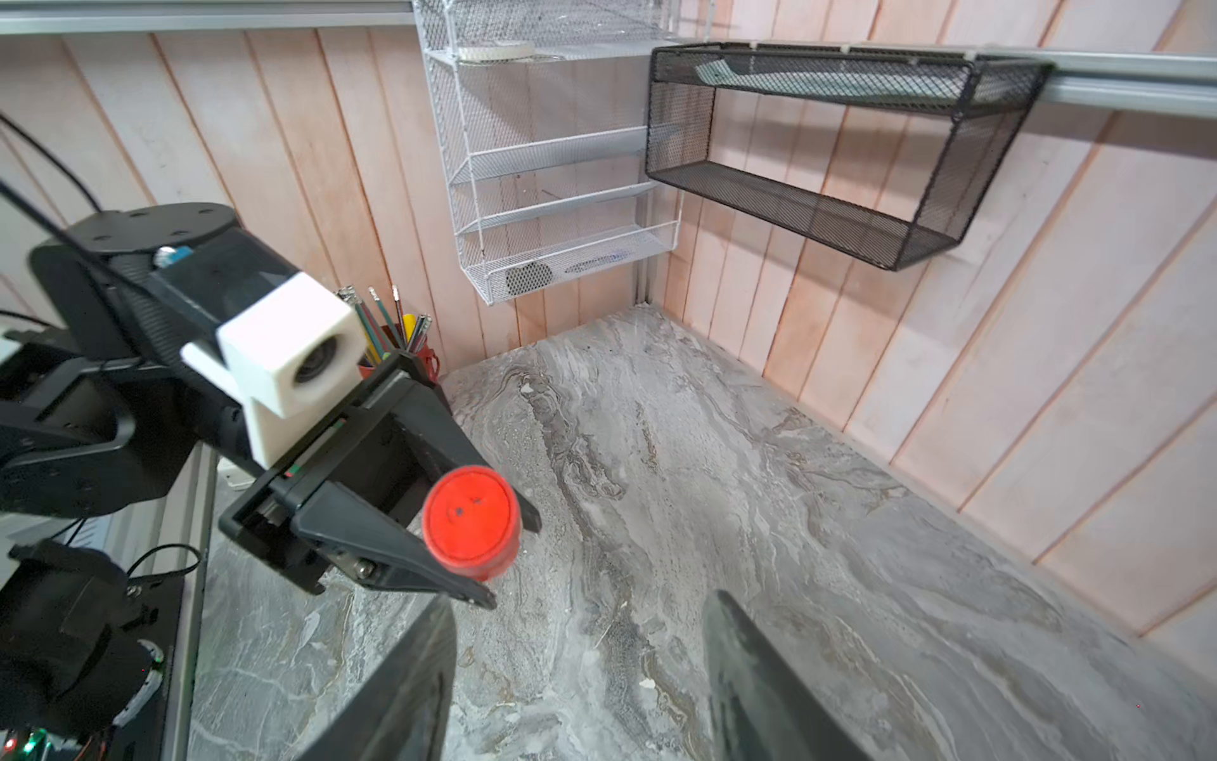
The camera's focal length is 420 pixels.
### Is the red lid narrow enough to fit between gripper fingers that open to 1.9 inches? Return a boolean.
True

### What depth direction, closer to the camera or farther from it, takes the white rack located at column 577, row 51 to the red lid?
Closer.

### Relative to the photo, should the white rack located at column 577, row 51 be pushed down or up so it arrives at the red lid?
Down.

